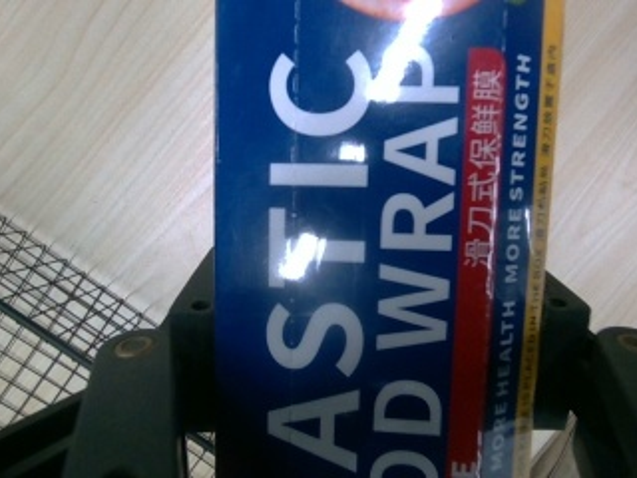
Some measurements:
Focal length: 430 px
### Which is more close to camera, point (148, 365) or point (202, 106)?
Point (148, 365)

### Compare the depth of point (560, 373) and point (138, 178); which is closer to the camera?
Point (560, 373)

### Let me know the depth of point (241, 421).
About 2.8 inches

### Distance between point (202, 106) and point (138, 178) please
About 2.1 inches

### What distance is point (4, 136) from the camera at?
About 9.3 inches

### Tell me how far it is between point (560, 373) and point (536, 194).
About 1.4 inches

